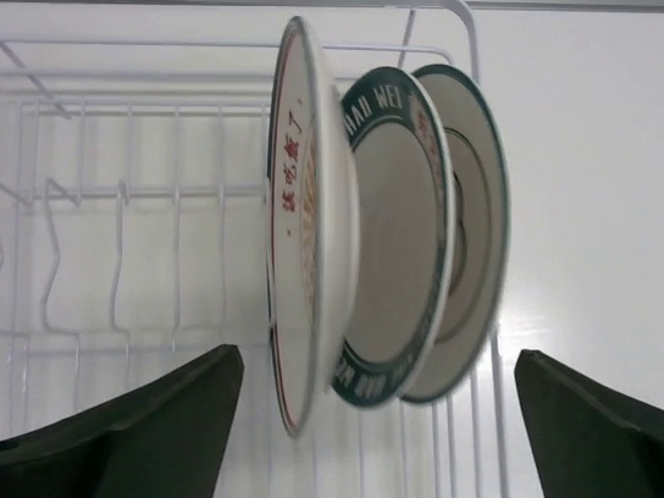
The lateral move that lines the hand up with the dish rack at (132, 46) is eighteen centimetres left.
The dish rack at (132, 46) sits thirty-six centimetres from the camera.
